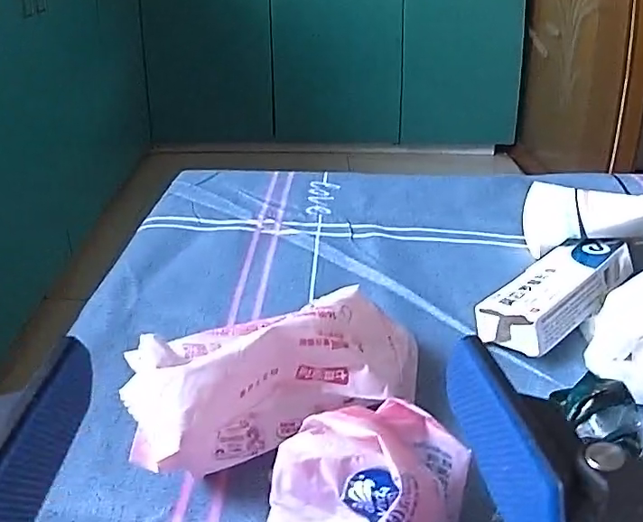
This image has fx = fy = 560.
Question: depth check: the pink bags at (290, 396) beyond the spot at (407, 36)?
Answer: nope

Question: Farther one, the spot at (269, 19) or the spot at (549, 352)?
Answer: the spot at (269, 19)

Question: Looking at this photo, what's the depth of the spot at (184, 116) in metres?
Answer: roughly 1.755 metres

